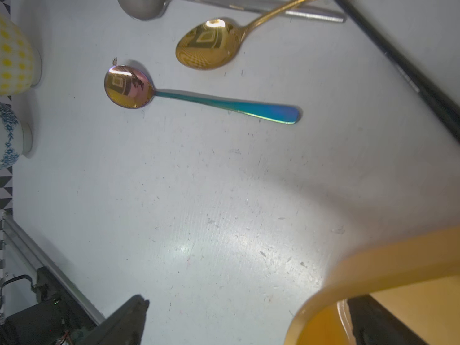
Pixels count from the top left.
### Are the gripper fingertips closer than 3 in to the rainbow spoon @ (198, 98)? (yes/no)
no

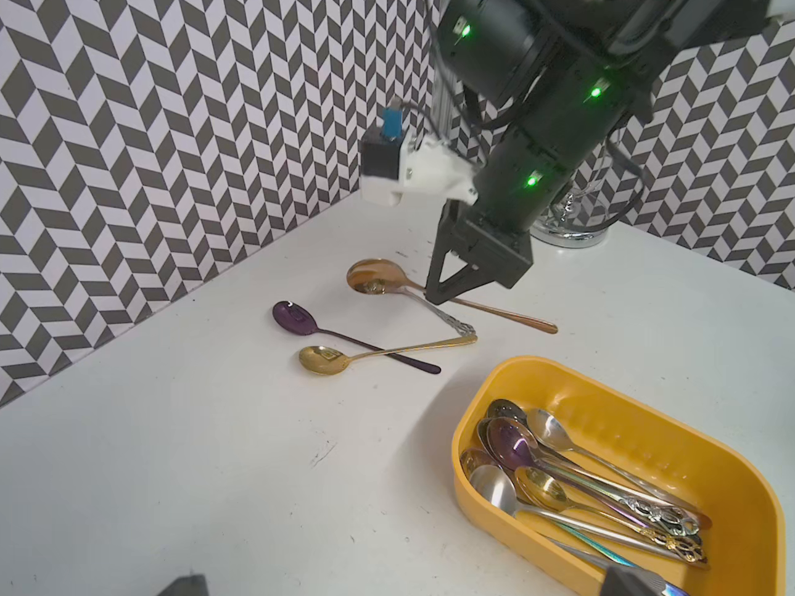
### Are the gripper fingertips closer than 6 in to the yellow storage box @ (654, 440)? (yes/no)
no

